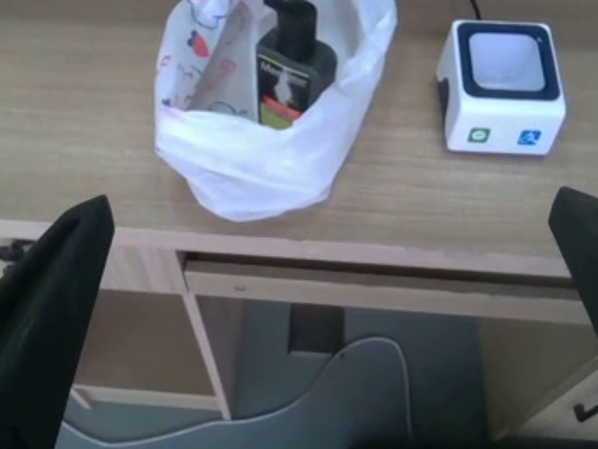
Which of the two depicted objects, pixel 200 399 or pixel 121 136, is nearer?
pixel 121 136

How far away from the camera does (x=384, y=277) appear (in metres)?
0.565

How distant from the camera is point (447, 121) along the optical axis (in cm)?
54.0

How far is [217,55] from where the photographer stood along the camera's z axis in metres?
0.590

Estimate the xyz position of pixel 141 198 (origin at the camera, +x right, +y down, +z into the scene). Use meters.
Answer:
(-0.138, -0.021, 0.496)

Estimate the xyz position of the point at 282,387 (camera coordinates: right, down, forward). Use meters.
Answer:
(-0.034, 0.323, 1.119)

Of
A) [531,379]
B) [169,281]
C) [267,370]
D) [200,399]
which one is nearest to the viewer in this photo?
[169,281]

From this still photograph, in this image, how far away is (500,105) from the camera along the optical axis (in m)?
0.503

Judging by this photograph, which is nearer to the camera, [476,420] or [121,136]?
[121,136]

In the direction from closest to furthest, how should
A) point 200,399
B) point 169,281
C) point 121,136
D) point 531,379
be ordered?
point 121,136 → point 169,281 → point 531,379 → point 200,399

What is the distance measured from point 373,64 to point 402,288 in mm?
213

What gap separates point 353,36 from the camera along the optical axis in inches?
23.38

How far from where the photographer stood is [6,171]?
508 millimetres

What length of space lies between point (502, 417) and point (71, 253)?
1055 millimetres

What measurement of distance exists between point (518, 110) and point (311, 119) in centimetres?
19.8

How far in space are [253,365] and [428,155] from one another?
0.730 meters

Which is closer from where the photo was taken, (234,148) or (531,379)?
(234,148)

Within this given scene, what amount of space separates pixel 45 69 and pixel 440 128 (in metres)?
0.404

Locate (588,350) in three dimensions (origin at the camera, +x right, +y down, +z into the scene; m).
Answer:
(0.368, 0.161, 0.744)

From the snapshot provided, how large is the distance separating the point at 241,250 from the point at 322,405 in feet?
2.293

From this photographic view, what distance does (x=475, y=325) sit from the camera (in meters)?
1.217

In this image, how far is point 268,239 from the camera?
479 millimetres

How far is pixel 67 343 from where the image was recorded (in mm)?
104
